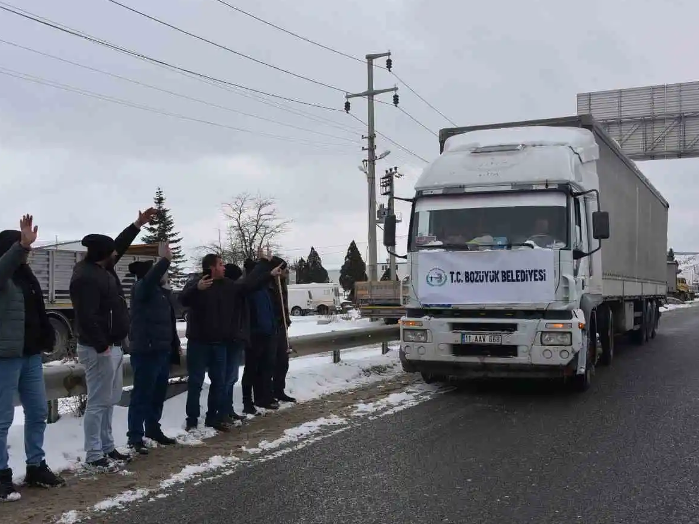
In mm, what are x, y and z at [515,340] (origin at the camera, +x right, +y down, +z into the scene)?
(1958, 932, 8602)

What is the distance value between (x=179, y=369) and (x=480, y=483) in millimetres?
4153

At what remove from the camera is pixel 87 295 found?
5.67m

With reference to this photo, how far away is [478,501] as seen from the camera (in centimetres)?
492

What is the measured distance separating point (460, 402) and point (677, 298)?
58.6 m

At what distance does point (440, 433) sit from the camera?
7.08 m

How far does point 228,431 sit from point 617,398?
4869 mm

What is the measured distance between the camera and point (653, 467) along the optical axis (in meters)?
5.77

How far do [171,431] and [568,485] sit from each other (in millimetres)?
3871

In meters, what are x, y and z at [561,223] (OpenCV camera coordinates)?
(2.63, -0.48, 8.97)

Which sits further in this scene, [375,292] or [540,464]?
[375,292]

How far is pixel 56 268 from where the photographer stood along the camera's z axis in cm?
1611

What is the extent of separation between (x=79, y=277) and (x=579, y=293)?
5904mm

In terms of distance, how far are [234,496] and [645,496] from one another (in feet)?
9.34

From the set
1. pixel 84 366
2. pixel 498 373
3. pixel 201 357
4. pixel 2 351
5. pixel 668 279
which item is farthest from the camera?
pixel 668 279

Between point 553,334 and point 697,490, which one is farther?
point 553,334

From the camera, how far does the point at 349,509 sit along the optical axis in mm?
4806

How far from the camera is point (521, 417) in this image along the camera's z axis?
787 centimetres

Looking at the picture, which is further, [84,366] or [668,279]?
[668,279]

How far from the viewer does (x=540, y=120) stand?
37.5ft

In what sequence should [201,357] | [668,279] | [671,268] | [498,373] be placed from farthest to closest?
1. [671,268]
2. [668,279]
3. [498,373]
4. [201,357]

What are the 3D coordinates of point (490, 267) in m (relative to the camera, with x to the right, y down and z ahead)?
(1.70, 0.07, 8.74)

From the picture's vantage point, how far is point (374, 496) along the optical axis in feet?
16.7
